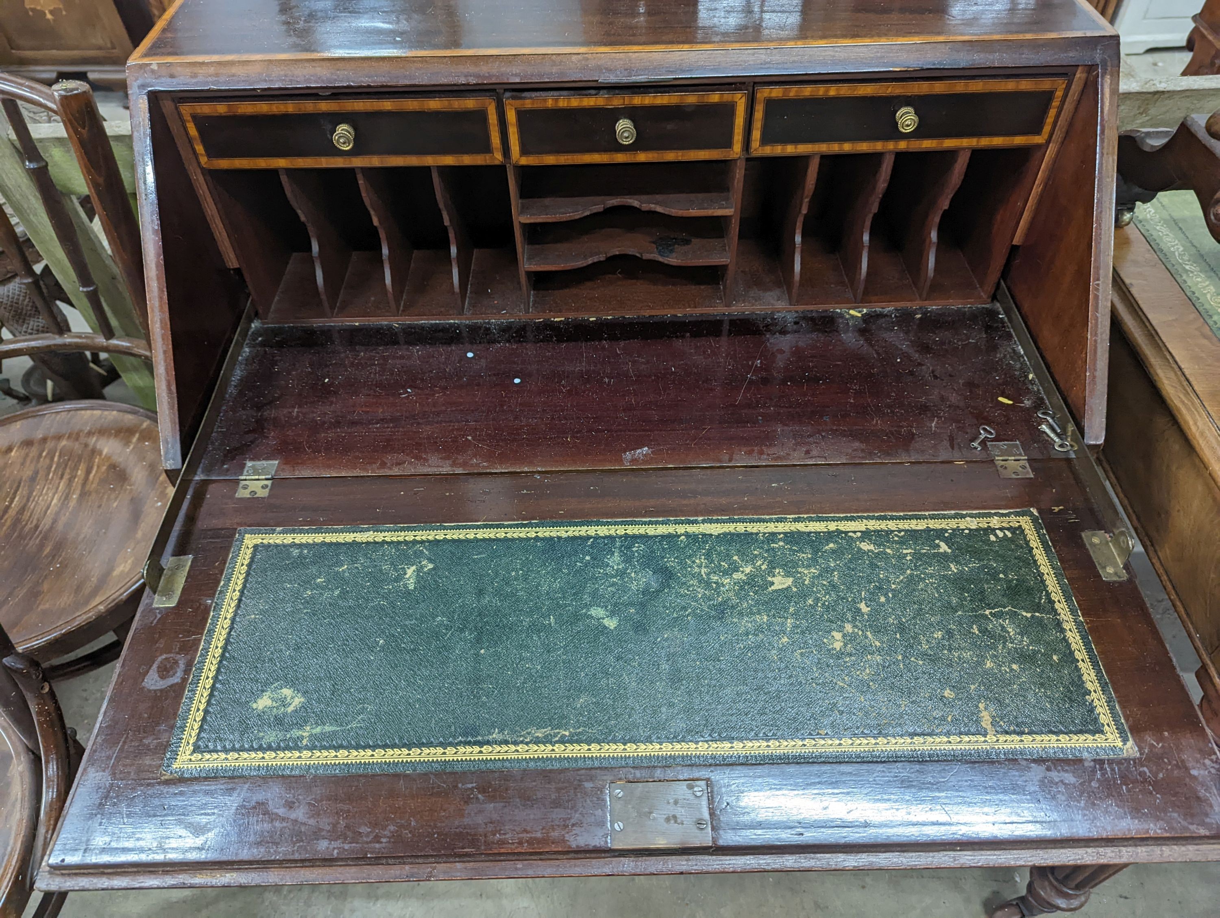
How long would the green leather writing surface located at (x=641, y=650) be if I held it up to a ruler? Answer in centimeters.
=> 64.9 centimeters.
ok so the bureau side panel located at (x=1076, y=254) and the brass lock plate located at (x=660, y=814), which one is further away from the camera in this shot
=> The bureau side panel sits farther back.
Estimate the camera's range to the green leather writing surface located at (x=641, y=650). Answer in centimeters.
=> Roughly 73.1 centimeters.
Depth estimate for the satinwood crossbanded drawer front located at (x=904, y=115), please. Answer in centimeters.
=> Roughly 79.6 centimeters from the viewpoint.
